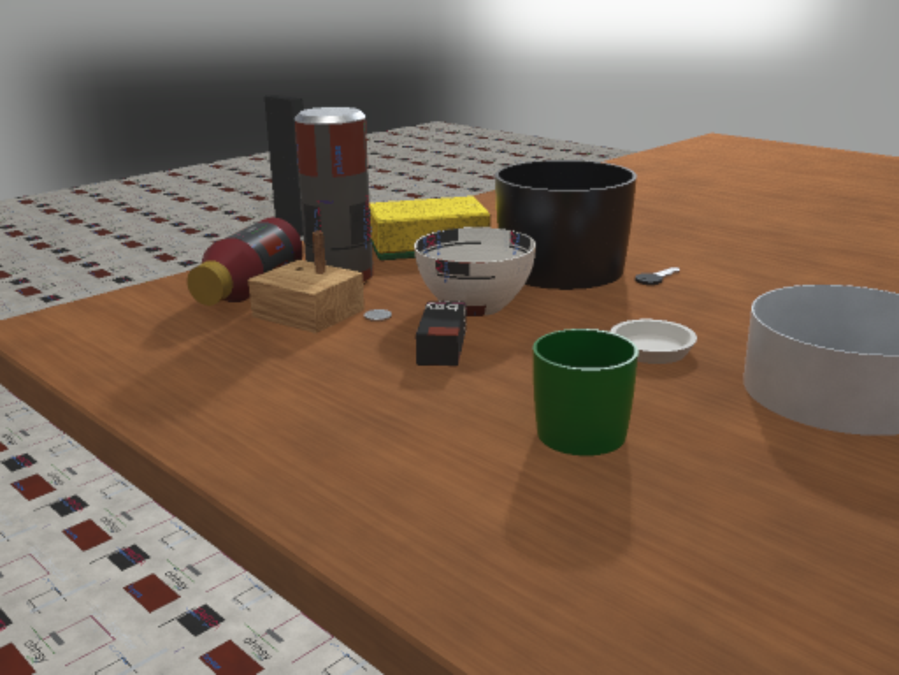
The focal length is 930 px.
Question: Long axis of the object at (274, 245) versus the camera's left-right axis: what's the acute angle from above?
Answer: 70°

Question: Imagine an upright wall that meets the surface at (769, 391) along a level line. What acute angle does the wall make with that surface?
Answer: 0°

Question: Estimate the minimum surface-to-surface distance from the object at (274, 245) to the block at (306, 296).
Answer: 11 mm

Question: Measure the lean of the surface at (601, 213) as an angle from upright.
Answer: 3°

